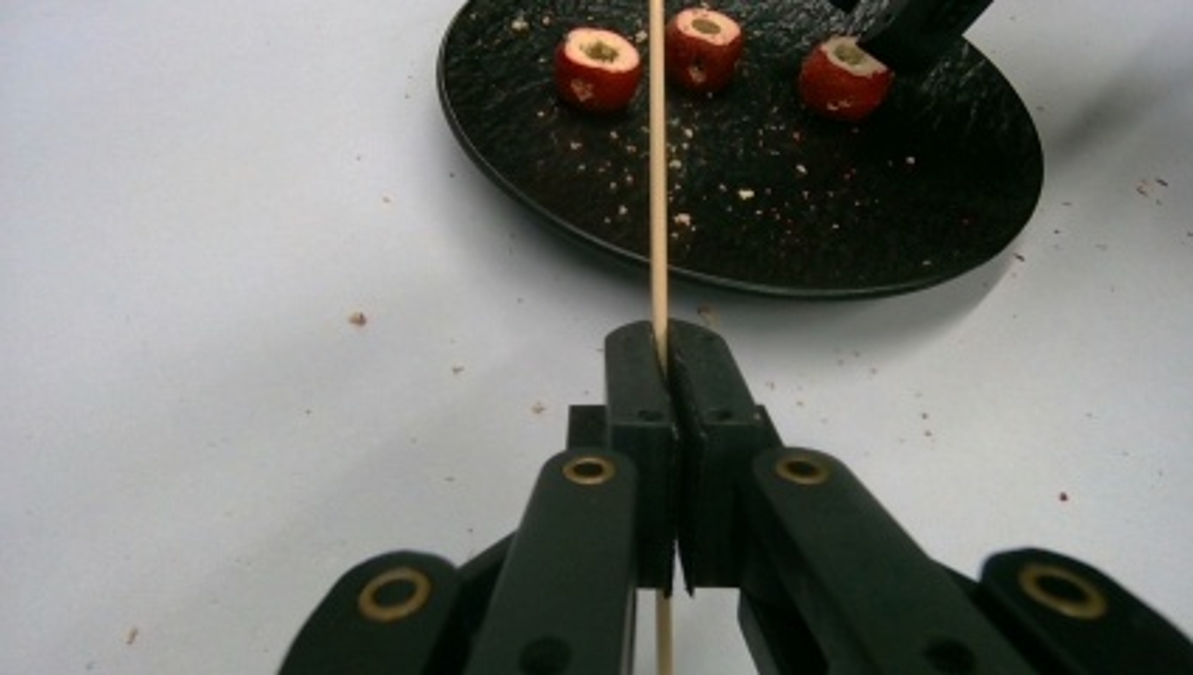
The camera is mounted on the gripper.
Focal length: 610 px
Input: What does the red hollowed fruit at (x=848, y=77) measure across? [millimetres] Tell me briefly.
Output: About 30 millimetres.
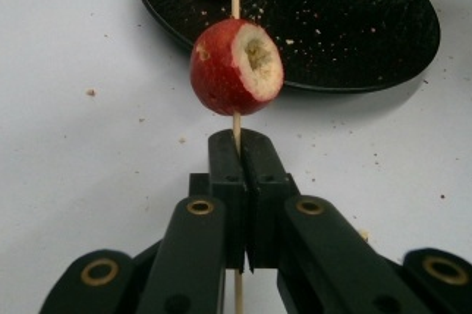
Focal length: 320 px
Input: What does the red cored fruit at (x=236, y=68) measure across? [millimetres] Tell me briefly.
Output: About 25 millimetres.
